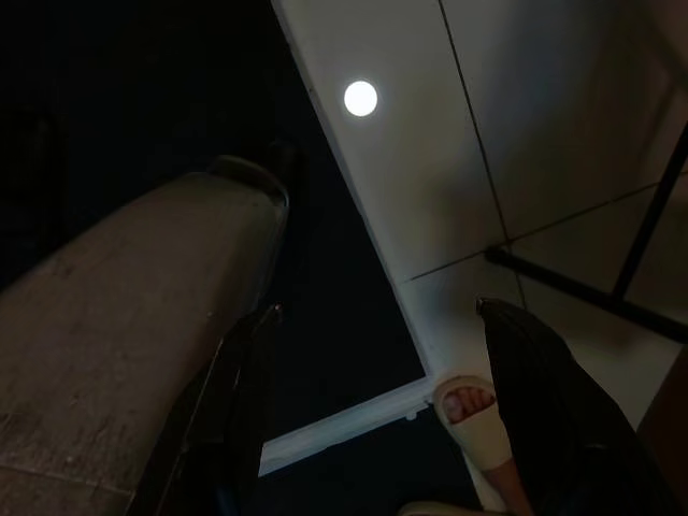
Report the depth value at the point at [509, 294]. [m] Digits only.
0.665
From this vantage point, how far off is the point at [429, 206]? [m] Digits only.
0.636
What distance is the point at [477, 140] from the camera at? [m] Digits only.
0.624
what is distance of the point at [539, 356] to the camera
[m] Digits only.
0.083
